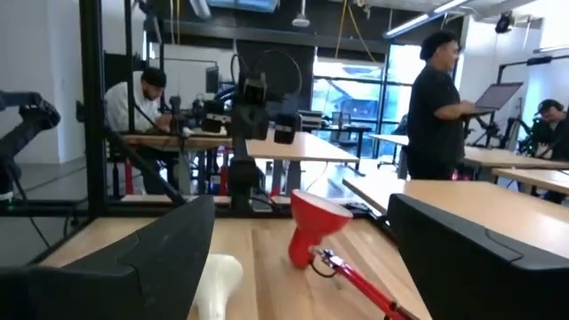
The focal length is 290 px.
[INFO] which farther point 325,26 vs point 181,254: point 325,26
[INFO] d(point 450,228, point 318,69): 469 centimeters
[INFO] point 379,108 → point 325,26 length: 155 centimeters
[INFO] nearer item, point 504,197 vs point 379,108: point 504,197
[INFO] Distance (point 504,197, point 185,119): 213 centimeters
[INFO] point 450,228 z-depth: 8 centimeters
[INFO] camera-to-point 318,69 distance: 451 centimeters
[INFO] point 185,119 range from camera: 235 centimeters
